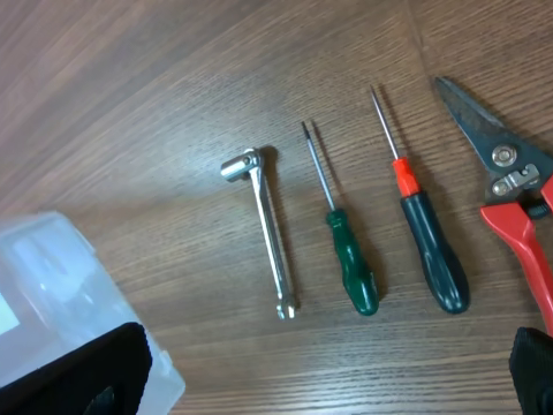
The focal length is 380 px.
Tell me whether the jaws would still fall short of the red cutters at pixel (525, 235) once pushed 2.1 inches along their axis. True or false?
True

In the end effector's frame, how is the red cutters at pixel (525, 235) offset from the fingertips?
Right: 4.1 inches, down: 1.0 inches, forward: 4.1 inches

